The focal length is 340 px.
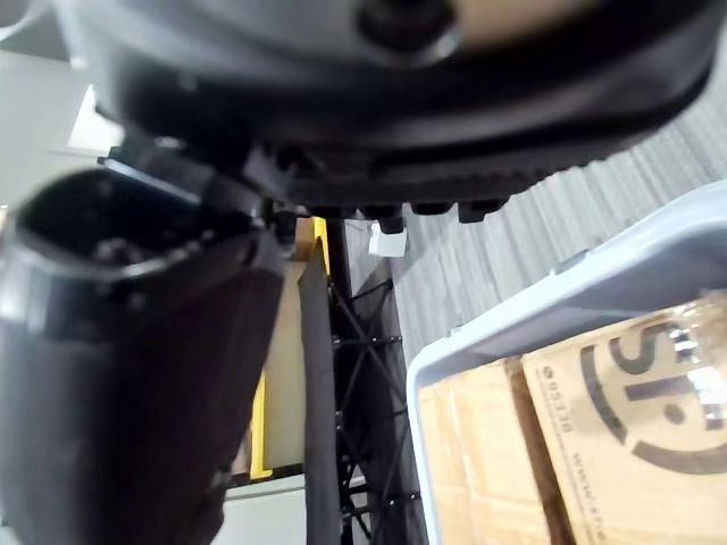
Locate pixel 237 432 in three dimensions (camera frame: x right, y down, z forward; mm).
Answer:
(-31, 34, 76)

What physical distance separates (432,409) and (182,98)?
1.203 ft

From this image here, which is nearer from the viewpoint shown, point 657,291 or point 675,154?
point 657,291

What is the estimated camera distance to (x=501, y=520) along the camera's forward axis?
0.882 ft

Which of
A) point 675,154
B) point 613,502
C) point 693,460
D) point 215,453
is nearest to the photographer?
point 215,453

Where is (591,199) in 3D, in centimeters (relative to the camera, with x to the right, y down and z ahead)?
(51.2, -19.0, 79.8)

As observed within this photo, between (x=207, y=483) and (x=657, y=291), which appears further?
(x=657, y=291)

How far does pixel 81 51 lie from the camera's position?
0.046 meters

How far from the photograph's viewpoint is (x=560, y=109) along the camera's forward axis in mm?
48

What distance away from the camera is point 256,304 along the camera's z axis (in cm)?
6.8

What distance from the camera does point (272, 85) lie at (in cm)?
4.6

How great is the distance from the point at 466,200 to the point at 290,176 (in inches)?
1.48

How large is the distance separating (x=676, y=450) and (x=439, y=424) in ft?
0.681

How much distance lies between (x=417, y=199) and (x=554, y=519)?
26.9 centimetres

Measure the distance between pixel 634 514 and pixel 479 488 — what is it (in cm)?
12.4

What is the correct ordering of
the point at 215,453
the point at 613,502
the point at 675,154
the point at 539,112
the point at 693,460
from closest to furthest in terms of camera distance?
1. the point at 539,112
2. the point at 215,453
3. the point at 693,460
4. the point at 613,502
5. the point at 675,154

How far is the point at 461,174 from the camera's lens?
0.063 m

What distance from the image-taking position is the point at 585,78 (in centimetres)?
4.5

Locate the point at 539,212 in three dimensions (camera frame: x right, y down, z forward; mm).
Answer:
(455, -184, 935)

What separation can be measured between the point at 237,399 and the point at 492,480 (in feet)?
0.916

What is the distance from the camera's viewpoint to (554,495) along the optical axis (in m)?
0.237

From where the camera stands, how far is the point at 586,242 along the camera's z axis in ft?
2.643

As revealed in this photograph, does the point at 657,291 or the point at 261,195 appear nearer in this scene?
the point at 261,195
